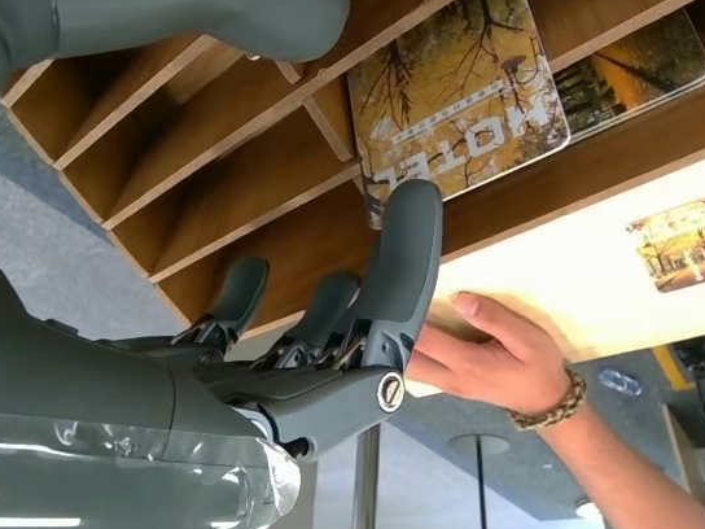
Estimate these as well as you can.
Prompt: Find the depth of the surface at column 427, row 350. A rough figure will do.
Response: about 0.43 metres

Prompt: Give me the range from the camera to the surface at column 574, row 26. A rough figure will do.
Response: about 0.13 metres

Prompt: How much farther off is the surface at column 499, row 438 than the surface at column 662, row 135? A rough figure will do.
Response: about 2.51 metres

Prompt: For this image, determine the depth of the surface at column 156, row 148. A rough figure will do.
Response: about 0.21 metres

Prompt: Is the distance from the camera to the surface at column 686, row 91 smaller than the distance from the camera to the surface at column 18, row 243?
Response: yes

